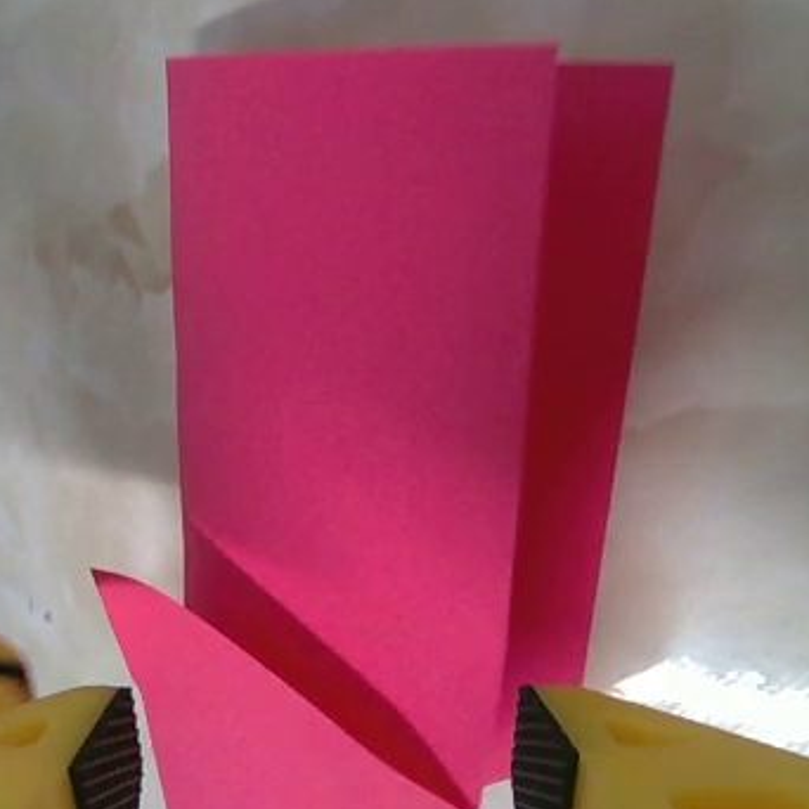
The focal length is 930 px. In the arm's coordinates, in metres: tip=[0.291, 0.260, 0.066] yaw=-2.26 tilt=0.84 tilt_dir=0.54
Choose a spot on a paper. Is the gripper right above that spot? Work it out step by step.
Paper: at (412, 225)
Where the gripper would land: (588, 588)
Error right in the image: about -0.020 m
Error up in the image: about 0.048 m
Image right, in the arm's axes = (cos(yaw), sin(yaw)) = (cos(-2.26), sin(-2.26)) = (-0.636, -0.772)
Image up, in the arm's axes = (-sin(yaw), cos(yaw)) = (0.772, -0.636)
Move = error right * image right + error up * image up = -0.020 * (-0.636, -0.772) + 0.048 * (0.772, -0.636) = (0.050, -0.015) m
Goal = tip + move = (0.291, 0.260) + (0.050, -0.015) = (0.341, 0.245) m
Distance to move = sqrt(0.050^2 + (-0.015)^2) = 0.052 m
Lined up (within 0.02 m)? 0.052 >= 0.02, so no
